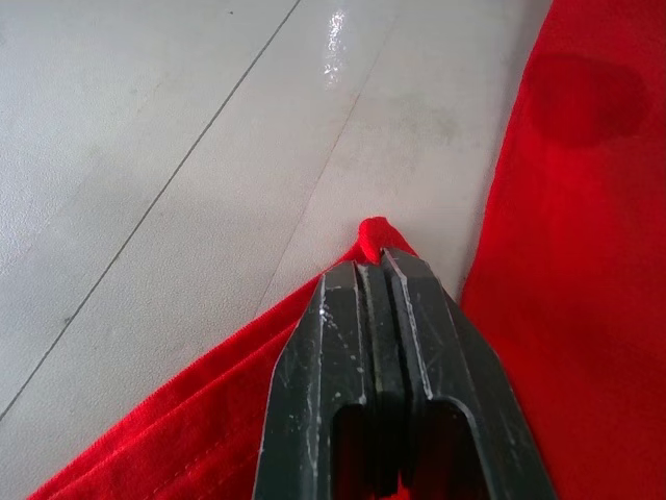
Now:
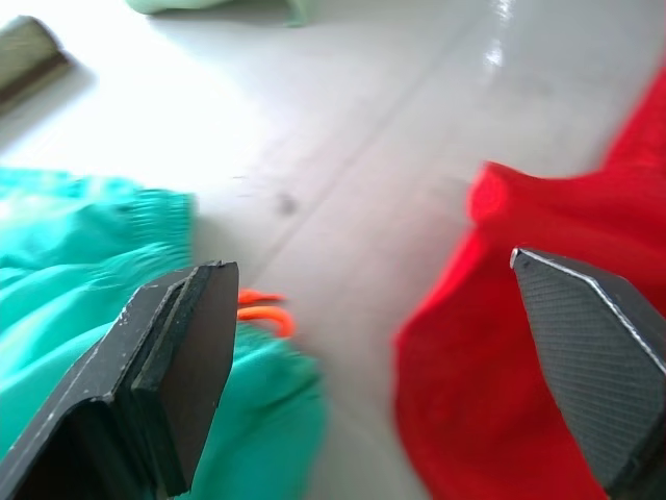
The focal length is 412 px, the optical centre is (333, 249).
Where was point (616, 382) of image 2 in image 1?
on the gripper
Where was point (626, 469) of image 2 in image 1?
on the gripper
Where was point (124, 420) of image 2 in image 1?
on the gripper
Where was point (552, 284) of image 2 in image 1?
on the gripper
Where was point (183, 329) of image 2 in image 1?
on the gripper
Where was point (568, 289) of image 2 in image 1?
on the gripper
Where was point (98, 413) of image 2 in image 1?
on the gripper
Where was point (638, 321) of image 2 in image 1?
on the gripper
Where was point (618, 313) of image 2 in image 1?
on the gripper
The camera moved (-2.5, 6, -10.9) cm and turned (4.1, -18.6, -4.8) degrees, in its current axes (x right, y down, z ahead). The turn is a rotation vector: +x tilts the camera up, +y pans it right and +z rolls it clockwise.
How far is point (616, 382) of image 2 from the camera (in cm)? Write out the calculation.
Match in image 1: it moves with the camera, so can't triangulate
Estimated depth ~ 6.4 cm
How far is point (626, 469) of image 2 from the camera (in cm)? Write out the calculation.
Match in image 1: it moves with the camera, so can't triangulate
Estimated depth ~ 6.2 cm
